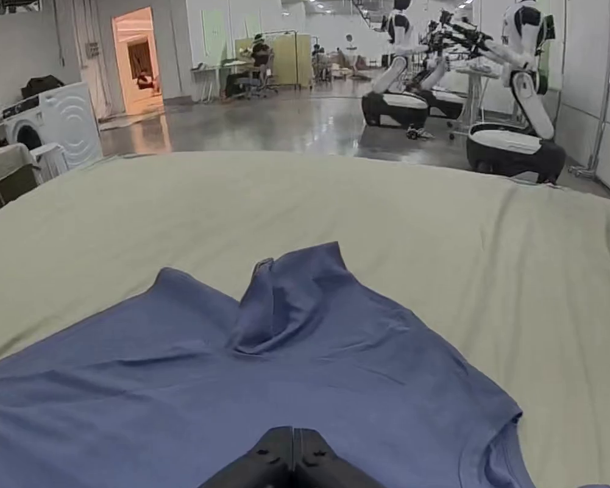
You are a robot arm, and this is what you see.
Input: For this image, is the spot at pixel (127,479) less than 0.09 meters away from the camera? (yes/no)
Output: No
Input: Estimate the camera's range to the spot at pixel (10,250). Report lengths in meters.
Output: Roughly 0.572 meters.
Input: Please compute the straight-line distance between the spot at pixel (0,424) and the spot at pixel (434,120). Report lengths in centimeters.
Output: Around 476.8 centimeters.
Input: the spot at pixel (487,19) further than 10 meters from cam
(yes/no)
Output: No
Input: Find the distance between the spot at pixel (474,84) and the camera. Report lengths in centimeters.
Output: Its depth is about 345.8 centimeters.
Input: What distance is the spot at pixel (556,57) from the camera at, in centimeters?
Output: 285.0 centimeters or so.
